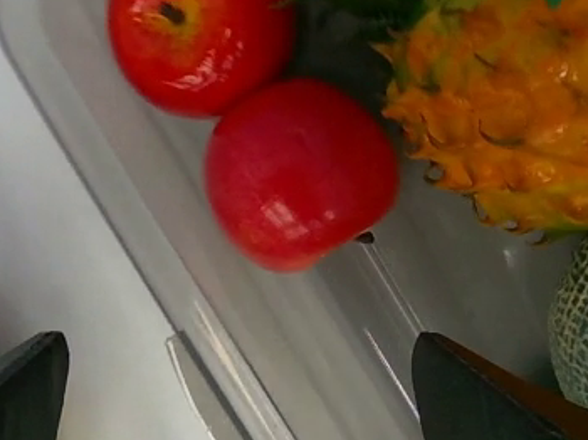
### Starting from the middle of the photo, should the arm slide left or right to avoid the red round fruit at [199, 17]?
right

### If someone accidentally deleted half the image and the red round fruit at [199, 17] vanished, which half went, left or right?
left

